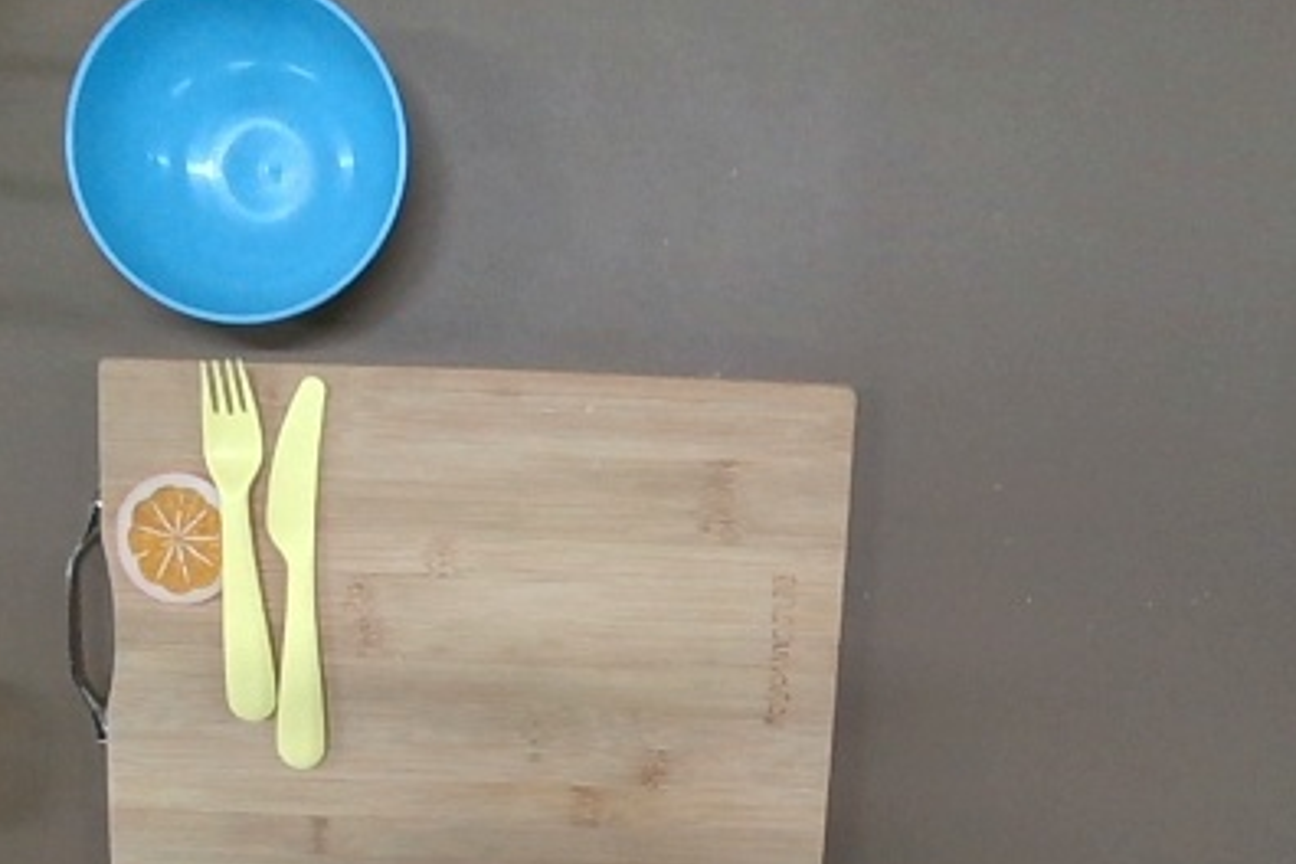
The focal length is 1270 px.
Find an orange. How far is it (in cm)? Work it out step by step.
Location: (175, 512)
Edge pixels: (170, 472), (170, 600)
Size in pixels = 600 - 472 = 128 px
Actual size ≈ 5.6 cm
Depth = focal length * actual size / size in pixels = 1270 * 5.6 / 128 = 55.6 cm
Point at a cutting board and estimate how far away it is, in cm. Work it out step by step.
Location: (580, 584)
Edge pixels: (117, 616), (836, 647)
Size in pixels = sqrt((836 - 117)^2 + (647 - 616)^2) = 720 px
Actual size ≈ 32.1 cm
Depth = focal length * actual size / size in pixels = 1270 * 32.1 / 720 = 56.6 cm
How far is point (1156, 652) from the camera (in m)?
0.58
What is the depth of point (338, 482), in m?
0.56
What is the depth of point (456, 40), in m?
0.54
